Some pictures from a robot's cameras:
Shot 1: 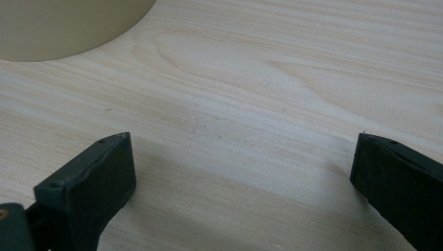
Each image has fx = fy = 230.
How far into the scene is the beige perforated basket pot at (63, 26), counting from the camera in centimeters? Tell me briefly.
Roughly 11.5 cm from the viewpoint.
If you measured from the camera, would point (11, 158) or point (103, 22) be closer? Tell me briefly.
Should be point (11, 158).
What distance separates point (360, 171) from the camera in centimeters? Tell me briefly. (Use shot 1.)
Estimated at 8.1 cm.
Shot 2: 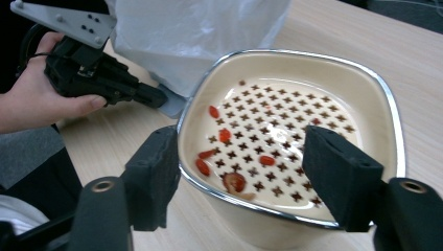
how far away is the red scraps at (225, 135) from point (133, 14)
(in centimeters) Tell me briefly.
roughly 12.9 cm
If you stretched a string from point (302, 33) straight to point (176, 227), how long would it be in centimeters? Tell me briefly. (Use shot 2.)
Roughly 39.7 cm.
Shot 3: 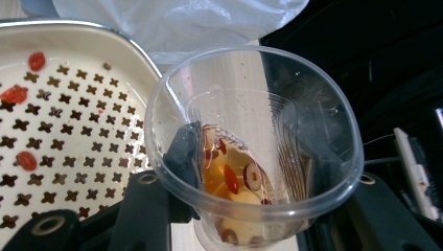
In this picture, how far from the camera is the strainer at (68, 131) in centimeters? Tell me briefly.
About 14.4 cm from the camera.
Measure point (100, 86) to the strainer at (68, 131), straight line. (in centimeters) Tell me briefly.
Roughly 4.0 cm in a straight line.
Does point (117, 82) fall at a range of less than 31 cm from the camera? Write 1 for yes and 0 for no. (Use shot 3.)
1
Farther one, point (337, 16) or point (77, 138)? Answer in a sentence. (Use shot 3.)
I think point (337, 16).
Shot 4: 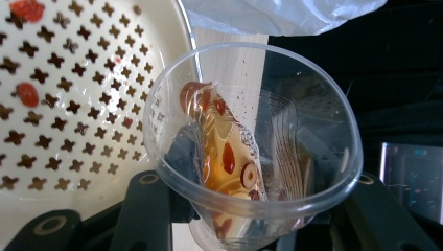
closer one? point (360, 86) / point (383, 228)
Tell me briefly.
Point (383, 228), by the look of it.
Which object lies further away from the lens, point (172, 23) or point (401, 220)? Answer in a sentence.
Point (172, 23) lies farther out.
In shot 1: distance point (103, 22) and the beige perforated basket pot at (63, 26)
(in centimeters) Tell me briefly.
roughly 1.9 cm
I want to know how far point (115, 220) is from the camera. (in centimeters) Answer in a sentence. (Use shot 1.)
It's 9.1 cm away.
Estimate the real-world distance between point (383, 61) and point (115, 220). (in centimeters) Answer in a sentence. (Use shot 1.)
It comes to 15.8 cm.
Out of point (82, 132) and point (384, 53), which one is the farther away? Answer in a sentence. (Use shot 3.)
I'd go with point (384, 53).
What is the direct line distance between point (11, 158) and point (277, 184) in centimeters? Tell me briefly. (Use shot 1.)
Roughly 11.9 cm.
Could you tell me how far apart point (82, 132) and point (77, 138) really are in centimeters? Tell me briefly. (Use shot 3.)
Best guess: 0.5 cm.
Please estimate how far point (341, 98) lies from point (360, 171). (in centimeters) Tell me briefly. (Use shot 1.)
Around 4.8 cm.
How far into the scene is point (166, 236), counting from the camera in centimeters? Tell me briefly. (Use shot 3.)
5.1 cm.
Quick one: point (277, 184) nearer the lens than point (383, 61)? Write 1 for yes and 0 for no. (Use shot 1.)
1
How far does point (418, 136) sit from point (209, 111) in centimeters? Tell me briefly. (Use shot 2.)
About 27.1 cm.
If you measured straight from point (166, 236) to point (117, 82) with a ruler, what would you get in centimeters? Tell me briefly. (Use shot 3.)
Straight line: 15.4 cm.
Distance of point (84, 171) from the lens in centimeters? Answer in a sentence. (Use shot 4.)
That's 12.9 cm.
